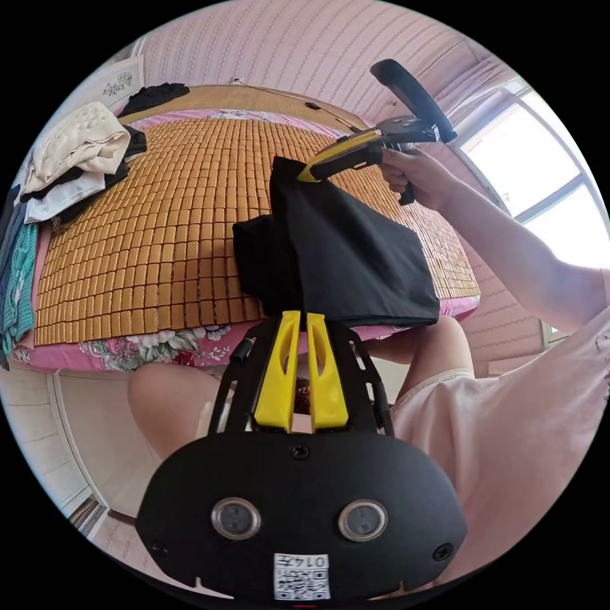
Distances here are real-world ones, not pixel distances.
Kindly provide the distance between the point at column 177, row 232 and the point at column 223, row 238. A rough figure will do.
A straight line from the point at column 177, row 232 to the point at column 223, row 238 would be 11 centimetres long.
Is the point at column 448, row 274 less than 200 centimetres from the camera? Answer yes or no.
Yes
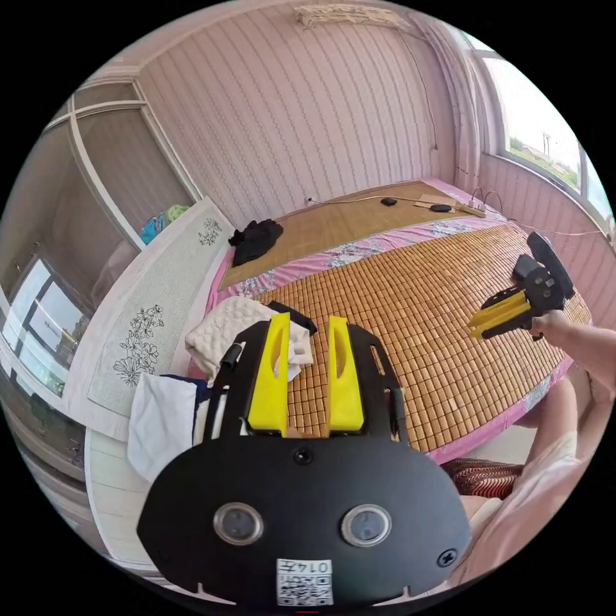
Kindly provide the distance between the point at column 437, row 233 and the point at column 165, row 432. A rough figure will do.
A straight line from the point at column 437, row 233 to the point at column 165, row 432 would be 157 centimetres long.
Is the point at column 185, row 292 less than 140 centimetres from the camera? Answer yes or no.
Yes
